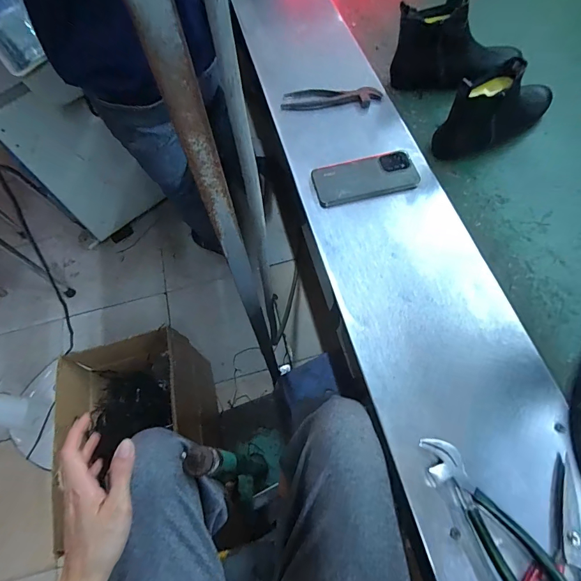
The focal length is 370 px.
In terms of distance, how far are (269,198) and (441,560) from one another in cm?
138.7

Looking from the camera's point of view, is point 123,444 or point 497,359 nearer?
point 123,444

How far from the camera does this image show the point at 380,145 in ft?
2.169

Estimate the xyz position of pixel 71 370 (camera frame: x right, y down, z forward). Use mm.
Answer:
(-583, 214, 977)

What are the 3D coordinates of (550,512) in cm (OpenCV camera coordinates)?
(28.9, 24.7, 40.7)

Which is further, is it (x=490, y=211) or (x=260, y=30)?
(x=260, y=30)

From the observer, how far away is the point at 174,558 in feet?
1.379

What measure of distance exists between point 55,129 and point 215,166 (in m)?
1.027

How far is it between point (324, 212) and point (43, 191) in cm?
107.0

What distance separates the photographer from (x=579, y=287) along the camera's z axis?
0.553m

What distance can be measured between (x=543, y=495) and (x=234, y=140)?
1.681ft

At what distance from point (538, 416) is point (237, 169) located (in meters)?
0.464

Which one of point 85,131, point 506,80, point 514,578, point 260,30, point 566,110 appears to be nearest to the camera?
point 514,578

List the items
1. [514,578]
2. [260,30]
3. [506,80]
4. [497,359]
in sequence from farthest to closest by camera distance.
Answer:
1. [260,30]
2. [506,80]
3. [497,359]
4. [514,578]

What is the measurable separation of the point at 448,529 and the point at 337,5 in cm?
107.9

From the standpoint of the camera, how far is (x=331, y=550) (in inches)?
15.70

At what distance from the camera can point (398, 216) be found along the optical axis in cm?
59.3

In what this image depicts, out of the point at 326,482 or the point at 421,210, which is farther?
the point at 421,210

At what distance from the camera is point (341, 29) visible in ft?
2.734

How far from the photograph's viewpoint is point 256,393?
4.096ft

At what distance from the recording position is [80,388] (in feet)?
3.259

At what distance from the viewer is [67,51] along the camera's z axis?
0.665 m

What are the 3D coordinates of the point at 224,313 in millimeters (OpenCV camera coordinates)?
(-254, 90, 1408)
